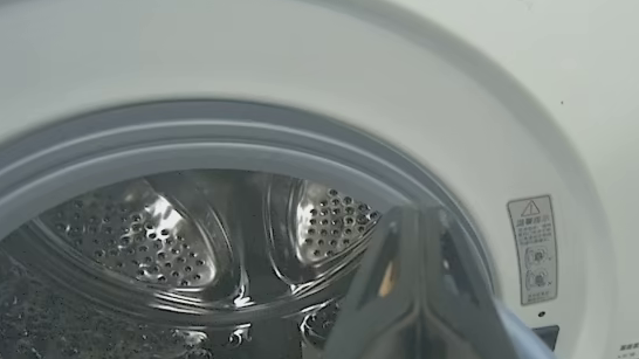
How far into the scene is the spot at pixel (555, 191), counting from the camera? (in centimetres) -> 31.2 cm from the camera.
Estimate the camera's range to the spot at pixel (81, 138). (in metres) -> That's 0.264 m.
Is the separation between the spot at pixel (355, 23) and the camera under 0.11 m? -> no
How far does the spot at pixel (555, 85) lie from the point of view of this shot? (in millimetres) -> 263 mm or so.
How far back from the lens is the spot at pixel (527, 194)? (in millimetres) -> The depth is 314 mm.
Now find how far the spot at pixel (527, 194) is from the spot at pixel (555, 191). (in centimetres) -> About 1.7 cm, straight-line.
